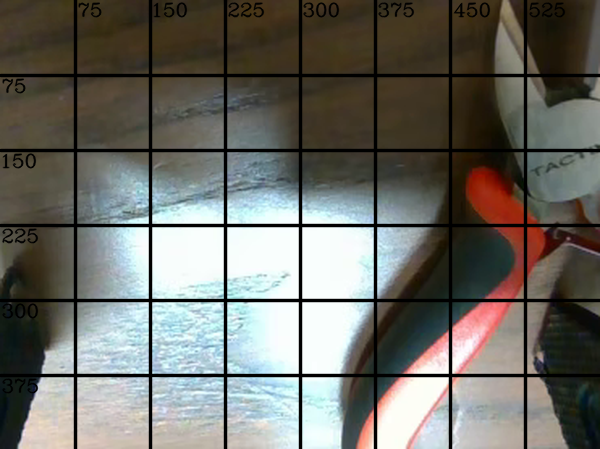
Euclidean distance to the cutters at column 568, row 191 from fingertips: 5.4 cm
